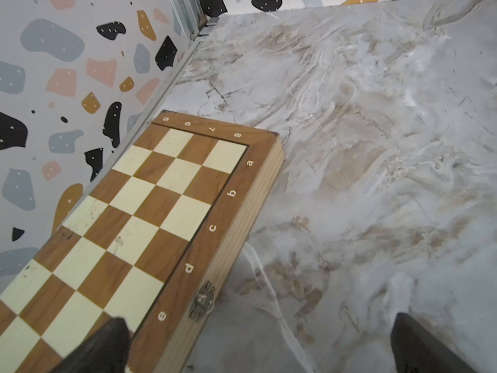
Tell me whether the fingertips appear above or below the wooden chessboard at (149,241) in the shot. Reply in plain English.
In the shot, the fingertips are below the wooden chessboard at (149,241).
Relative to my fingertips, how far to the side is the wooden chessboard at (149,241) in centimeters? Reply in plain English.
Best guess: 7.0 cm left.
